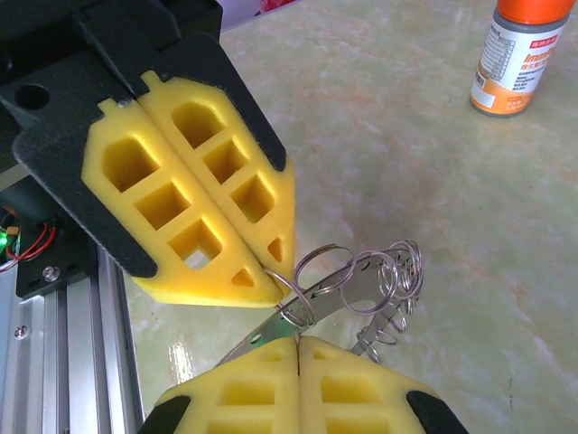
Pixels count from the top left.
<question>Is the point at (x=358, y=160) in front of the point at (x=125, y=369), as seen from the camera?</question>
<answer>No</answer>
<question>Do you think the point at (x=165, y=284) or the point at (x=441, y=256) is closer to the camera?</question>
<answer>The point at (x=165, y=284)</answer>
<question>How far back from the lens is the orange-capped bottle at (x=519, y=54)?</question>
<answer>~27.9 cm</answer>
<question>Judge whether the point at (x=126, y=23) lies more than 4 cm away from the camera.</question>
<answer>Yes</answer>
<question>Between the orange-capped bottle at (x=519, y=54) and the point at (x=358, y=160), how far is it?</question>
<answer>~15.3 cm</answer>
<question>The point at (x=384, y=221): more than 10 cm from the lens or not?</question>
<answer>Yes</answer>
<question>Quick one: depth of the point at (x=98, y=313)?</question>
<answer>~29.5 cm</answer>
